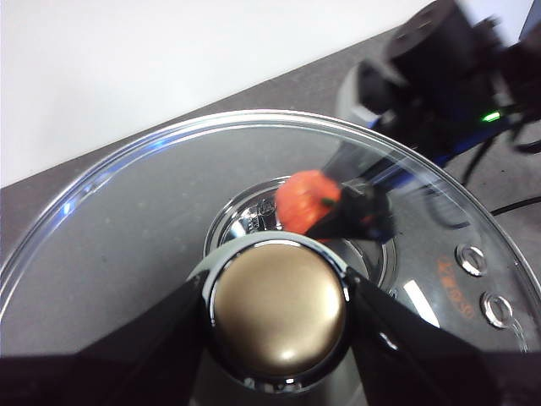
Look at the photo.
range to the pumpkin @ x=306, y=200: 22.7 centimetres
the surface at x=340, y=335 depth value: 10.5 centimetres
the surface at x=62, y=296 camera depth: 57.2 centimetres
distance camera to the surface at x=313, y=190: 22.9 centimetres
